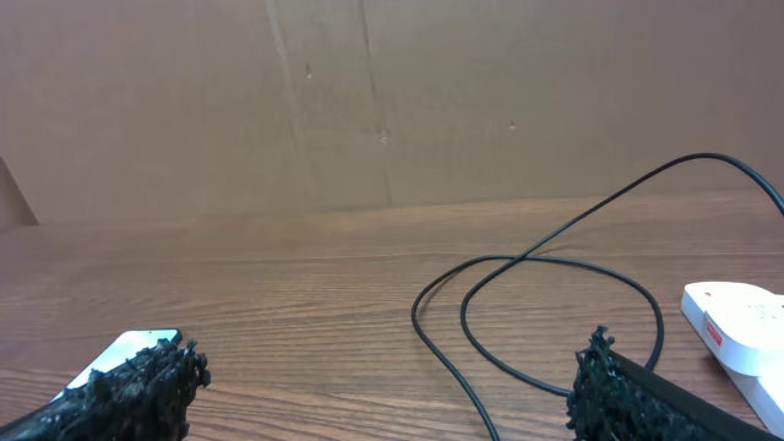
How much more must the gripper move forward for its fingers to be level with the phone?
In the pointing direction, the distance still to close between the jaws and the phone is 255 millimetres.
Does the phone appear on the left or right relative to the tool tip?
Aligning the TCP with the phone requires a shift to the left.
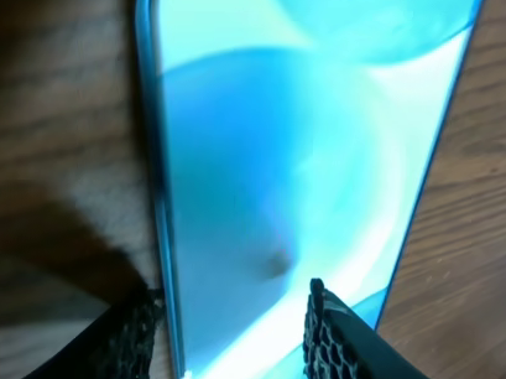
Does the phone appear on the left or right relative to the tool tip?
Aligning the TCP with the phone requires a shift to the right.
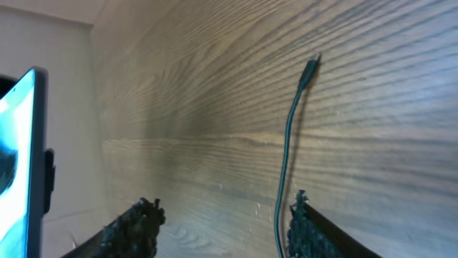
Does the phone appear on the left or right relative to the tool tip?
Aligning the TCP with the phone requires a shift to the left.
